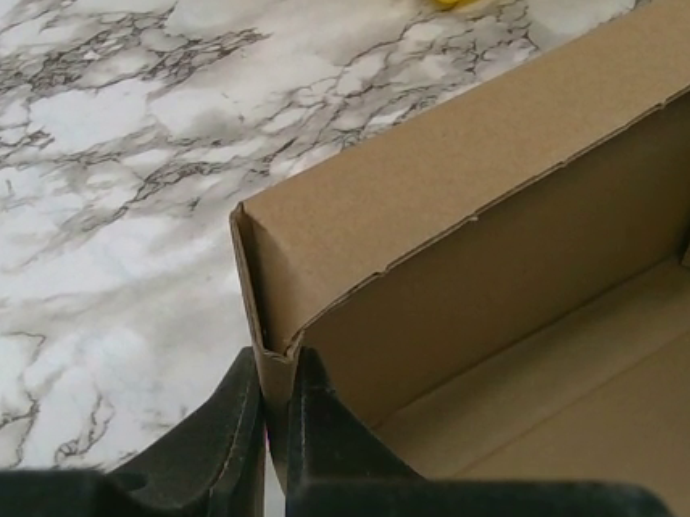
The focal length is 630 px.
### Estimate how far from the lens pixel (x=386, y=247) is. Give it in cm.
Approx. 12.3 centimeters.

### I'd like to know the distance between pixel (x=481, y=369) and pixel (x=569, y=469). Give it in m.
Approx. 0.046 meters.

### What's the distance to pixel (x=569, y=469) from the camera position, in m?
Approx. 0.220 meters.

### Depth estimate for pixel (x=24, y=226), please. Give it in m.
Approx. 0.265 meters.

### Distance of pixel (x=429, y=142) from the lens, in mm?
Approx. 143 millimeters.

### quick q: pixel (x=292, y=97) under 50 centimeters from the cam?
Yes.

